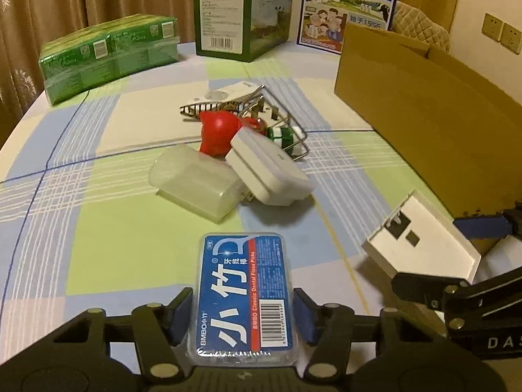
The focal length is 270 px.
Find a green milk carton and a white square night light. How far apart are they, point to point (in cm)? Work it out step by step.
Green milk carton: at (237, 23), depth: about 39.7 cm
White square night light: at (266, 167), depth: about 18.9 cm
Gap in the image plane: about 33.9 cm
Depth gap = 39.7 - 18.9 = 20.8 cm
Straight-line distance = sqrt(gap in the image plane^2 + depth gap^2) = sqrt(33.9^2 + 20.8^2) = 39.8 cm
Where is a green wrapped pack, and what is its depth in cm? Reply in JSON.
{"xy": [106, 58], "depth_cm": 36.1}
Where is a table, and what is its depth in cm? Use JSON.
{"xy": [69, 222], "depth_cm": 21.4}
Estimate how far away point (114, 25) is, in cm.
39.1
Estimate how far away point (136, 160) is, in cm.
26.8
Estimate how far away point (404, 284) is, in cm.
14.1
